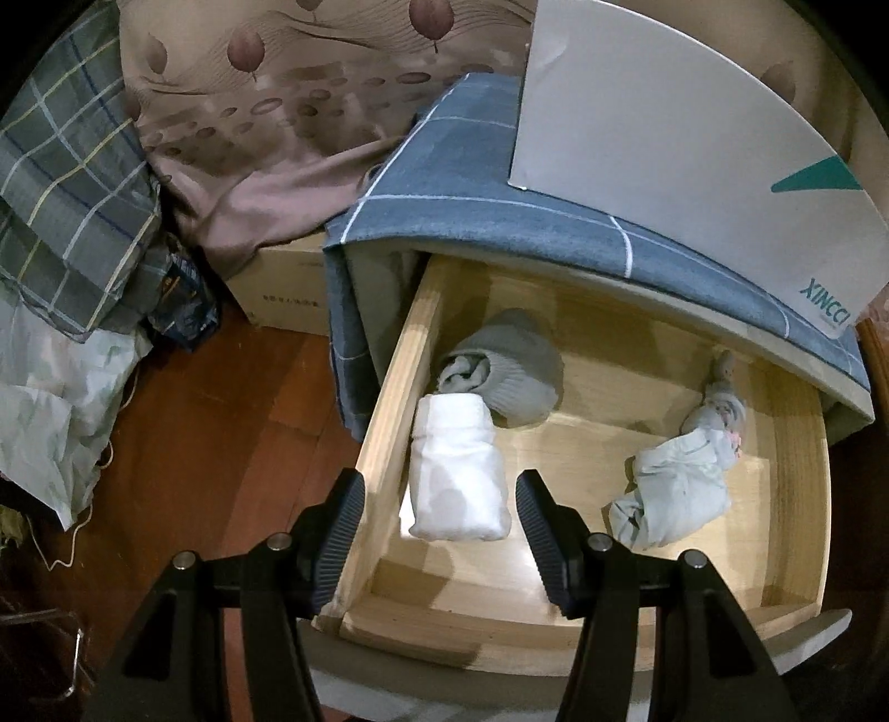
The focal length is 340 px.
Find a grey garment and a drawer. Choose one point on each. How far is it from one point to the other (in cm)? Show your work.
Grey garment: at (507, 362), depth ≈ 20.7 cm
Drawer: at (467, 605), depth ≈ 18.8 cm
Difference across the image ≈ 15.9 cm
Depth difference = 20.7 - 18.8 = 1.9 cm
Total distance = √(difference across the image² + depth difference²) = √(15.9² + 1.9²) = 16.0 cm
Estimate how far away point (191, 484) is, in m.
0.492
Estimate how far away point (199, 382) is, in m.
0.587
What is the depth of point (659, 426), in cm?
24.5
